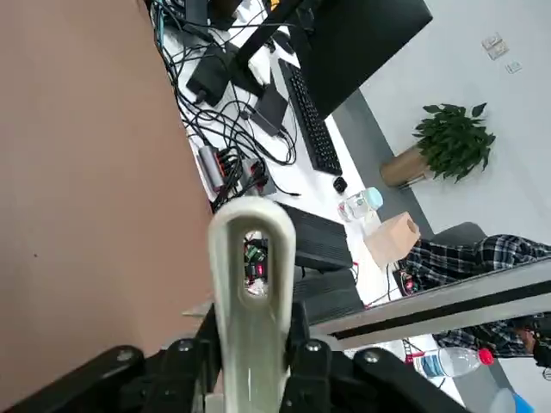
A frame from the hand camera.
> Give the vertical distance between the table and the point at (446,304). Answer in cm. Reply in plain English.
Its height is 35.7 centimeters.
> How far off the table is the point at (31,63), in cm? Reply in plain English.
It's 0.0 centimeters up.
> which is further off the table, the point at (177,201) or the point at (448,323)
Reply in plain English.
The point at (448,323) is higher.
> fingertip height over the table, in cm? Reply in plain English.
The drop is 36.7 centimeters.
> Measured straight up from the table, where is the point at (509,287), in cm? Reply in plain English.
It's 41.5 centimeters up.
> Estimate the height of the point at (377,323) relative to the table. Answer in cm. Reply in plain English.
It's 27.4 centimeters up.
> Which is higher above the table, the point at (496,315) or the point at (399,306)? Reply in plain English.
It's the point at (496,315).
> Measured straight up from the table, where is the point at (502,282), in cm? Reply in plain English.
It's 41.1 centimeters up.
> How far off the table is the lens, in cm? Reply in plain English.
It's 49.1 centimeters up.
